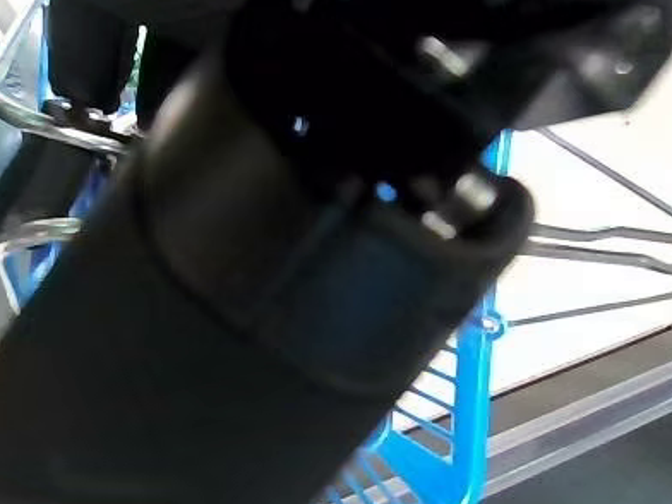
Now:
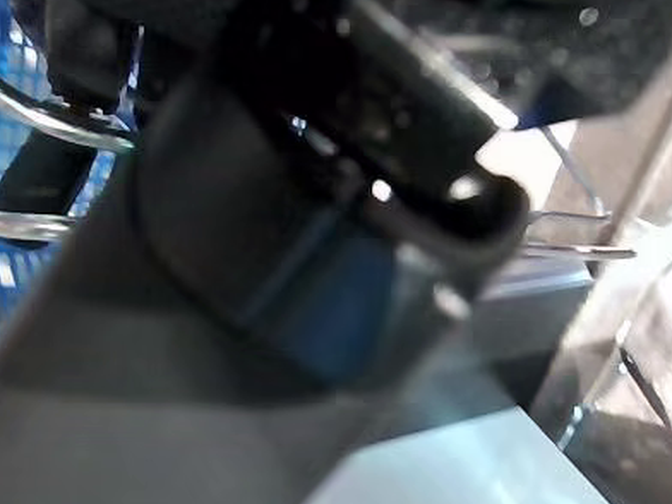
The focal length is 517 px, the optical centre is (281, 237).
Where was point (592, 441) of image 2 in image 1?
out of view
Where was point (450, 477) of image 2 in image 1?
out of view
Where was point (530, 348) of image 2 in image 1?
out of view
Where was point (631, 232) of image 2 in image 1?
out of view
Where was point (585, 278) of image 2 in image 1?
out of view
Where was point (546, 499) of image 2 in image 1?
out of view
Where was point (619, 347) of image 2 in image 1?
out of view
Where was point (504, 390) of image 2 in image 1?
out of view
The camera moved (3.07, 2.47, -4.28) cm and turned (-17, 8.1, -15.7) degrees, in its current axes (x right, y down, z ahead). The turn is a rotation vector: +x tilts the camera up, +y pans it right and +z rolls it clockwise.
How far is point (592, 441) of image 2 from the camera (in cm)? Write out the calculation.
In image 1: out of view, so can't triangulate
Depth ≈ 100.9 cm
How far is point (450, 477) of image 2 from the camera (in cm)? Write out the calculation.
In image 1: out of view, so can't triangulate
Depth ≈ 82.1 cm
